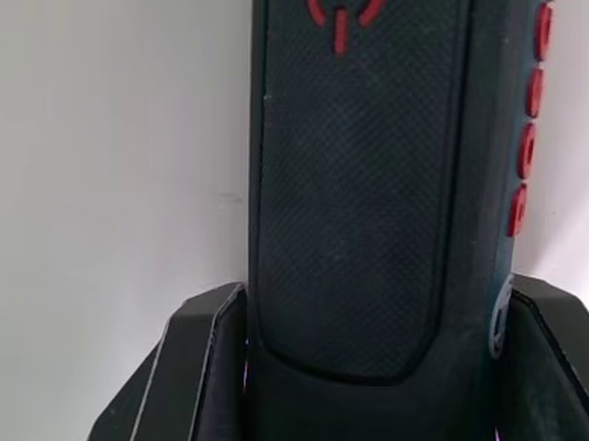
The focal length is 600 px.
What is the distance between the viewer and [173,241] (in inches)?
3.92

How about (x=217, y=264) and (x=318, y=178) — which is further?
(x=217, y=264)

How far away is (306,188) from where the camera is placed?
72 mm

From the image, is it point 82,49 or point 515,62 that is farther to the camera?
point 82,49

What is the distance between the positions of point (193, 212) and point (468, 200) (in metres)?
0.048

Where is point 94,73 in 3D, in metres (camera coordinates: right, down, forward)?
(-0.031, -0.022, 0.093)

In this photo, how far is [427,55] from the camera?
65mm

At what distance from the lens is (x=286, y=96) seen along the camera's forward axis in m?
0.072

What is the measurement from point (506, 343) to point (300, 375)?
1.12 inches

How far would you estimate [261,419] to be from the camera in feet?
0.266

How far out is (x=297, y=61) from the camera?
0.070m

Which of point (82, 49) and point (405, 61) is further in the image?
point (82, 49)

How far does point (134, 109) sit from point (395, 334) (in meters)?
0.053

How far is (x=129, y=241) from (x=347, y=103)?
0.049m

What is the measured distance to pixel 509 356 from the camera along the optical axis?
0.258 feet

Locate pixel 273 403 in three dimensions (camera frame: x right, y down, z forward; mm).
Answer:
(-3, 25, 79)

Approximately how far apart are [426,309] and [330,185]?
0.061ft

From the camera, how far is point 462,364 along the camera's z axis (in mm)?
72

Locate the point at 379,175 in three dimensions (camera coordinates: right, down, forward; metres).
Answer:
(0.010, -0.005, 0.068)

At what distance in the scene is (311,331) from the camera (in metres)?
0.075
